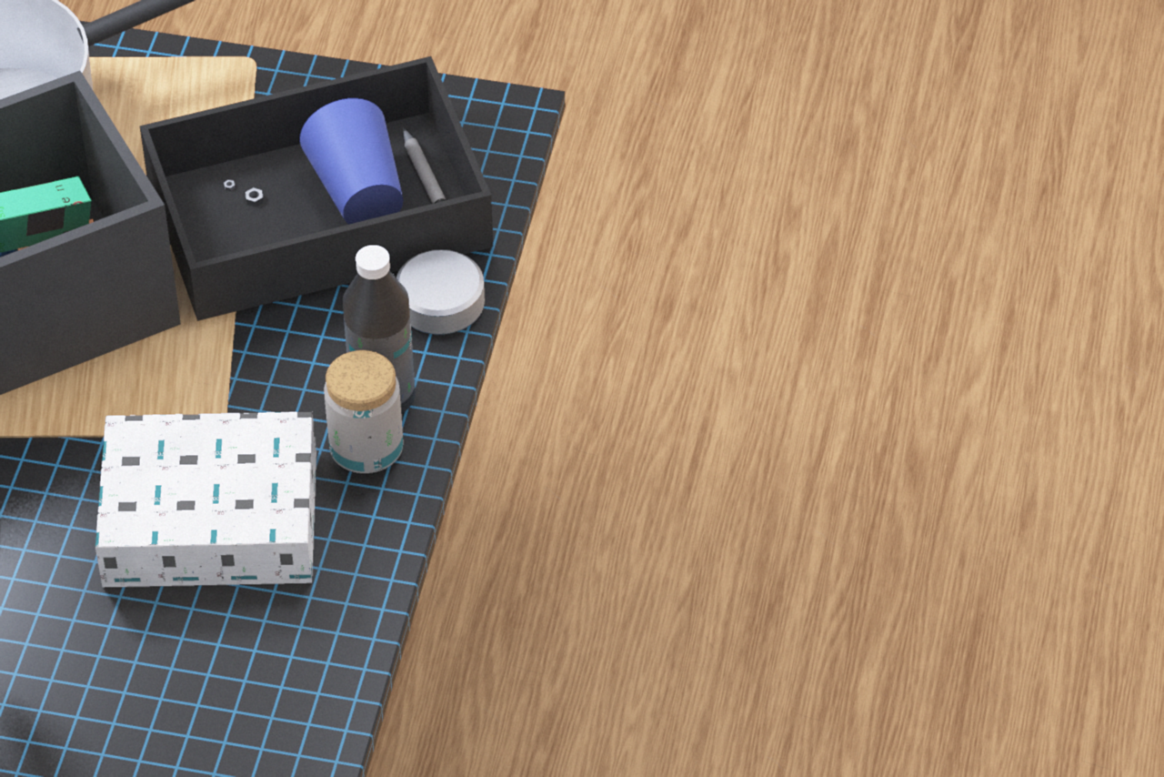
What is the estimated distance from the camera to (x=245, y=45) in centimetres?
387.3

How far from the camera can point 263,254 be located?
3.59 metres

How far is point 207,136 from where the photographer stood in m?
3.72

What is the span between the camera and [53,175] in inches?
144.70

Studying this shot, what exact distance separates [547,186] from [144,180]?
129.4cm

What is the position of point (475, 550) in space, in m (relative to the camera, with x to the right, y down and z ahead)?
(-0.125, 0.189, 4.382)

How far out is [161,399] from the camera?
356.5 centimetres

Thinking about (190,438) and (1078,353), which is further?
(1078,353)

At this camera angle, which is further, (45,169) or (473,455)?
(473,455)

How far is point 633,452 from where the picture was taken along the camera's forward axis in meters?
4.47

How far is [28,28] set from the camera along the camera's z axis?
12.466 ft

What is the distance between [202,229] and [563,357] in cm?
94.6

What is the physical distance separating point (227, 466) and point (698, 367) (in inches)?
47.99

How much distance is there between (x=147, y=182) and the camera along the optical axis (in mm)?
3513

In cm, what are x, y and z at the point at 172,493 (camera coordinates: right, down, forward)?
(-37.3, 9.6, 341.7)

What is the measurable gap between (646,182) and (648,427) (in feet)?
1.32

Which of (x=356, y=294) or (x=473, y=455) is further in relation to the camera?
(x=473, y=455)
